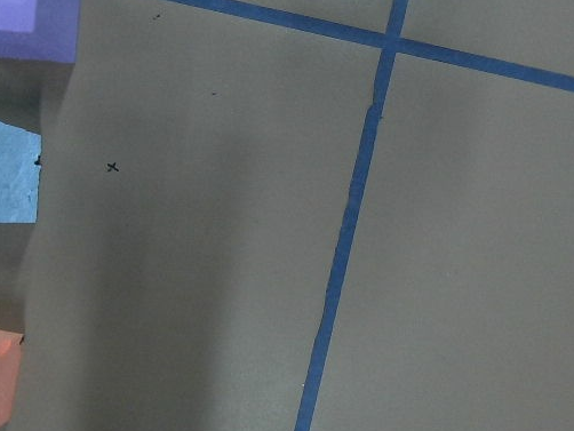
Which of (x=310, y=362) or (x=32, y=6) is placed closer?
(x=32, y=6)

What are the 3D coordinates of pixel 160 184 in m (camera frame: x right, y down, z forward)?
(-0.086, -0.021, 0.360)

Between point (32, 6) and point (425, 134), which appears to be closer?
point (32, 6)

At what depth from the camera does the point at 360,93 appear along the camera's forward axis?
36.1 cm

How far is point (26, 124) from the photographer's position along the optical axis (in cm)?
36.0

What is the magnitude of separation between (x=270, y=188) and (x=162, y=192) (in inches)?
2.88

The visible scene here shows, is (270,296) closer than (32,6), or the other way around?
(32,6)

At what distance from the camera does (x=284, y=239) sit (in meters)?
0.360

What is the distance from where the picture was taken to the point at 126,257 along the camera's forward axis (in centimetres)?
35.9

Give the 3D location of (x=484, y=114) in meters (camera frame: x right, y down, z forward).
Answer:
(0.134, -0.069, 0.362)

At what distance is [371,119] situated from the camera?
36.1 centimetres

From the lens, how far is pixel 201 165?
360 millimetres

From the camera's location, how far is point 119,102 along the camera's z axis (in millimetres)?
360

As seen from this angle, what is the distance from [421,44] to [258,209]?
0.518 feet

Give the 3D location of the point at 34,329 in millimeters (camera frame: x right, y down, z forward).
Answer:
(-172, 78, 359)

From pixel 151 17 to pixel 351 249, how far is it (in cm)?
20.8

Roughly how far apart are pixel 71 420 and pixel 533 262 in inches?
13.13

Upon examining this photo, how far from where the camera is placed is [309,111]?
36.1 centimetres

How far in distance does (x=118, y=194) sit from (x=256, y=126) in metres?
0.105

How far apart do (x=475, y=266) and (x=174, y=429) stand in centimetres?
23.4

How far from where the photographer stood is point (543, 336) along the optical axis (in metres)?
0.361
